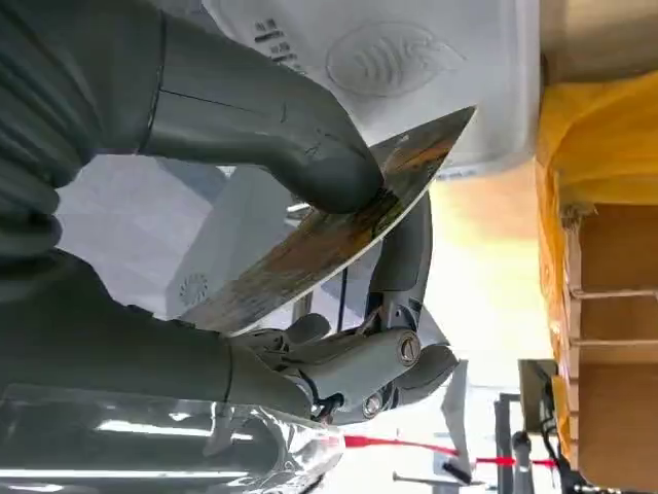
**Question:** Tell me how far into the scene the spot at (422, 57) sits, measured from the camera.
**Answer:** Its depth is about 13 centimeters.

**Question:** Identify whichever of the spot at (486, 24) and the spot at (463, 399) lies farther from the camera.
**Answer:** My answer is the spot at (463, 399).

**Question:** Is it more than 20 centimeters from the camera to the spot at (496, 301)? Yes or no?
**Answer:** yes

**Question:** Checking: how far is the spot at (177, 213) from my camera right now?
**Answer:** About 193 centimeters.

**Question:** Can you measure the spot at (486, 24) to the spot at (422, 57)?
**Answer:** It's about 2 centimeters.

